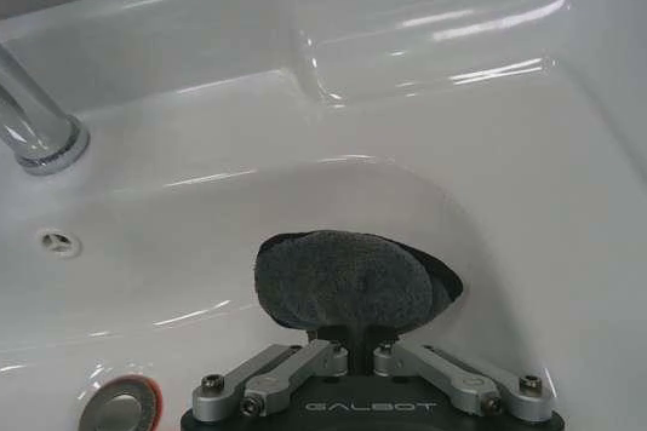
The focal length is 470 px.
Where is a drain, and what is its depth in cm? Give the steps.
Location: (61, 243)
Edge pixels: (38, 236), (81, 250)
Apparent size = sqrt((81 - 38)^2 + (250 - 236)^2) = 45 px
Physical size: about 2.8 cm
Distance from the camera = focal length * physical size / apparent size = 470 * 2.8 / 45 = 29.2 cm
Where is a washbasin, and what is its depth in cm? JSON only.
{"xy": [497, 102], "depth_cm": 27.3}
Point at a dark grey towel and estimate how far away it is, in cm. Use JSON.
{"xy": [389, 277], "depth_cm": 17.8}
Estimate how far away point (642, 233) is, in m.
0.207
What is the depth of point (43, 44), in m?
0.304
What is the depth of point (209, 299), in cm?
33.2
